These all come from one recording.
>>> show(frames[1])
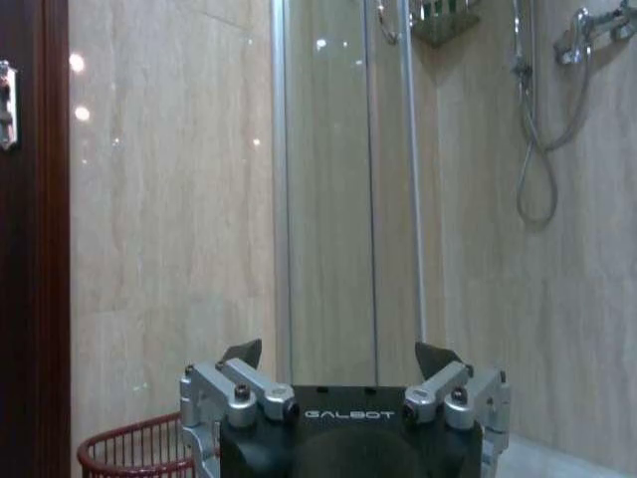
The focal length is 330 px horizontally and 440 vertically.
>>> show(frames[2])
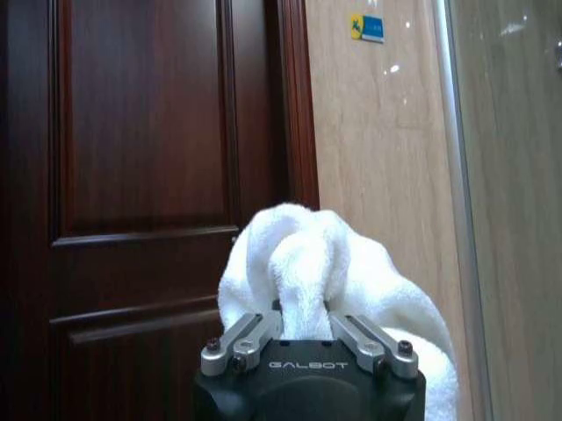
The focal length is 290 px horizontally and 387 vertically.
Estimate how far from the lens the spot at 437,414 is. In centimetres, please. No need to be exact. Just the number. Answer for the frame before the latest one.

14

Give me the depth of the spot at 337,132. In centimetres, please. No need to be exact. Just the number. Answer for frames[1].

81

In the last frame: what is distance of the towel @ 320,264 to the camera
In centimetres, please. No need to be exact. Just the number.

21

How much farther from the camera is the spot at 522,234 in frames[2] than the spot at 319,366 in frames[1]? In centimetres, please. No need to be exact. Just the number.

18

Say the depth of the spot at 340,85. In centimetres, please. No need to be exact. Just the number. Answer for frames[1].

80

